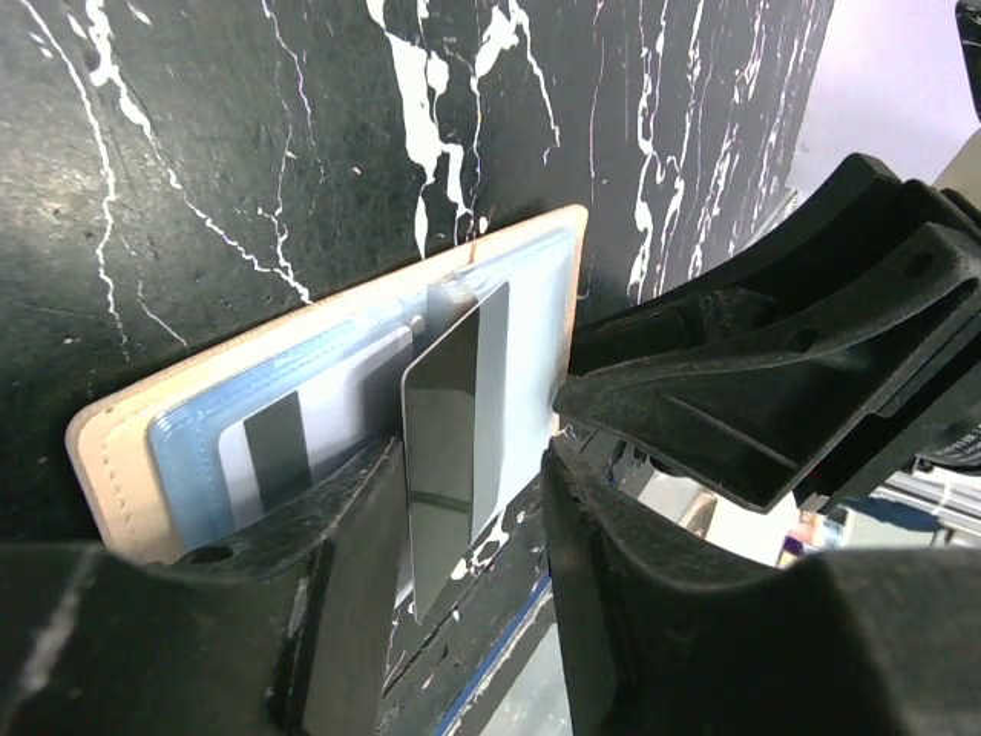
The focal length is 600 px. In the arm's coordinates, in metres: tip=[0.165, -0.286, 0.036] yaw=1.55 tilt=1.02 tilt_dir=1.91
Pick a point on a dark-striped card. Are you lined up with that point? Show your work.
Dark-striped card: pixel (456, 414)
Going straight down, the gripper lands at: (441, 435)
Offset right in the image: about 0.007 m
Offset up in the image: about 0.002 m
Image right, in the arm's axes = (cos(yaw), sin(yaw)) = (cos(1.55), sin(1.55)) = (0.021, 1.000)
Image up, in the arm's axes = (-sin(yaw), cos(yaw)) = (-1.000, 0.021)
Move = offset right * image right + offset up * image up = 0.007 * (0.021, 1.000) + 0.002 * (-1.000, 0.021) = (-0.002, 0.007) m
New position = tip + move = (0.165, -0.286) + (-0.002, 0.007) = (0.163, -0.279) m
Distance to move = sqrt((-0.002)^2 + 0.007^2) = 0.007 m
Lined up (within 0.02 m)? 0.007 < 0.02, so yes
